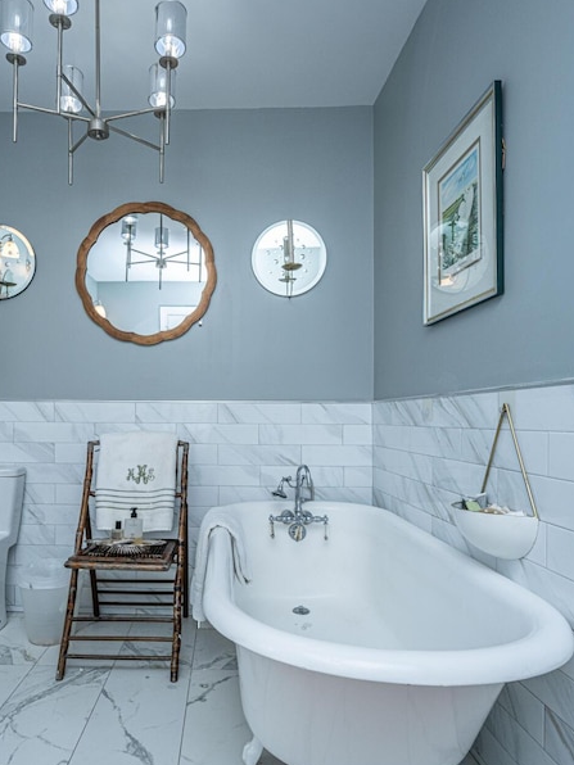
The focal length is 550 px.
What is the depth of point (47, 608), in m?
2.375
